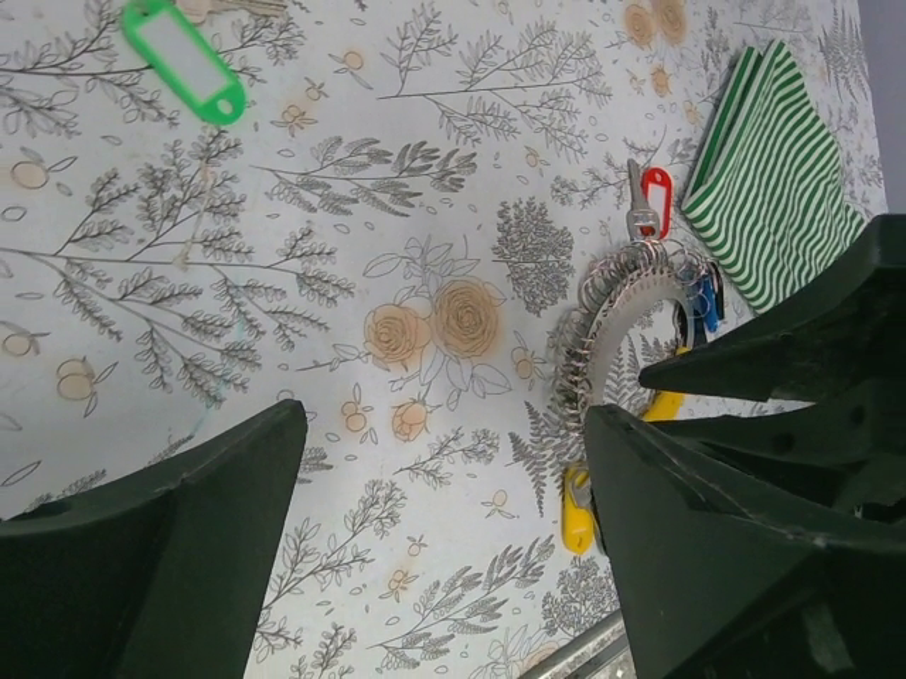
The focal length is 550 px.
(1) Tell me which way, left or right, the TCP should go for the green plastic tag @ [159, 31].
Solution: The answer is left.
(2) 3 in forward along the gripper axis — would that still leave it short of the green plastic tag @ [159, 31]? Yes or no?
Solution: yes
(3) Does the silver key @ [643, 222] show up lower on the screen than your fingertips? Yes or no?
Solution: No.
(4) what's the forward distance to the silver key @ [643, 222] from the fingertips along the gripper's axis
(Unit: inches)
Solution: About 7.9 in.
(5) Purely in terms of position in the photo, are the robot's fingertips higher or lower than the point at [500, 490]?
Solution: In the photo, the robot's fingertips appear higher than the point at [500, 490].
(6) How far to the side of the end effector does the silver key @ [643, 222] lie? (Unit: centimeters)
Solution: Looks like 12.3 cm to the right.
